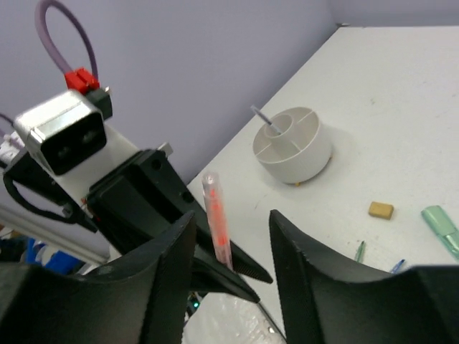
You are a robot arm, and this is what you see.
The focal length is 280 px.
the thin grey-blue pen from gripper fingertips = 17.5 inches
axial distance tip to the tan eraser = 6.6 inches
